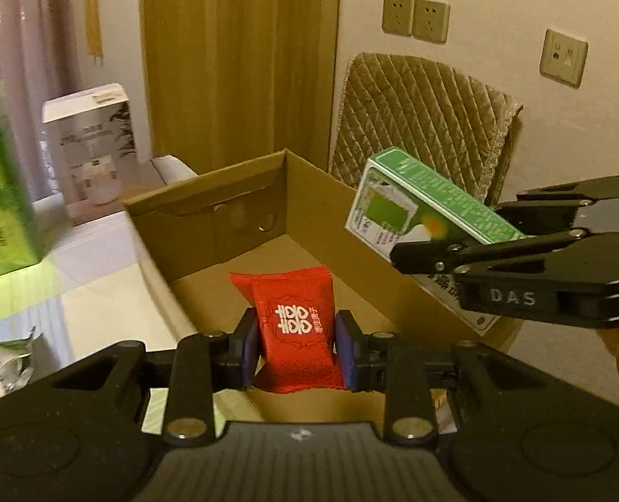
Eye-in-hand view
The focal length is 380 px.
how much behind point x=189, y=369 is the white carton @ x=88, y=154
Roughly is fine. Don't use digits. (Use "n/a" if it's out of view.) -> forty centimetres
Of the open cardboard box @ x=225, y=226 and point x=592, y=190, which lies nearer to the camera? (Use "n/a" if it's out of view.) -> point x=592, y=190
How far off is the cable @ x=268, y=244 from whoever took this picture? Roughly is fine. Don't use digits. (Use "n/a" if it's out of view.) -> n/a
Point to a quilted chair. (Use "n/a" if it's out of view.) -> x=420, y=128
